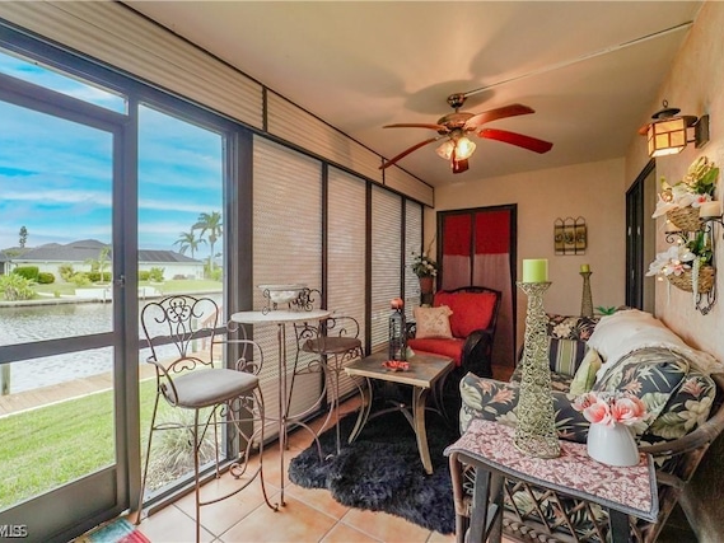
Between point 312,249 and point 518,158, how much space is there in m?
2.63

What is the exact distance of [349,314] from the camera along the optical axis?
10.7ft

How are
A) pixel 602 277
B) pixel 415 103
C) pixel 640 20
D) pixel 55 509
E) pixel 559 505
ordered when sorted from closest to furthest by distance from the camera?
pixel 559 505
pixel 55 509
pixel 640 20
pixel 415 103
pixel 602 277

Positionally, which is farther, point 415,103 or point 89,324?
point 415,103

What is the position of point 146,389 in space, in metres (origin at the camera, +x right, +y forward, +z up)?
(-1.23, 1.81, -0.67)

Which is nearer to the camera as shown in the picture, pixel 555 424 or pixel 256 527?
pixel 555 424

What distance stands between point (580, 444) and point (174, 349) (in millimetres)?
1952

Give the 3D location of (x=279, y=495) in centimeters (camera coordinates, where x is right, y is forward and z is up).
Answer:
(-47, 184, -126)

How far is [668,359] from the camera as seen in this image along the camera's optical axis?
1.22 m

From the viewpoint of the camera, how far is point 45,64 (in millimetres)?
1357

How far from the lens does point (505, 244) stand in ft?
14.7

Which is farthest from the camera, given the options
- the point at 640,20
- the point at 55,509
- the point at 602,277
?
the point at 602,277

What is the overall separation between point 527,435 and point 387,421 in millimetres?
1780

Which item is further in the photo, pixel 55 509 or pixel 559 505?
pixel 55 509

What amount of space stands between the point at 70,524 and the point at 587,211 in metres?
5.11

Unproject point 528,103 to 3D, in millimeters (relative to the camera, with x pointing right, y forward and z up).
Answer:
(1253, 2584, 1274)

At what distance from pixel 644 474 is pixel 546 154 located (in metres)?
3.49

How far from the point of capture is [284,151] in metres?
2.53

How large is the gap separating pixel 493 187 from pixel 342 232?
8.20ft

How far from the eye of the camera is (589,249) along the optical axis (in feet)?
13.2

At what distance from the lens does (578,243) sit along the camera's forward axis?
409cm

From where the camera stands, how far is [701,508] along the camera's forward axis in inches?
55.7

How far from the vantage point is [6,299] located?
1305 mm
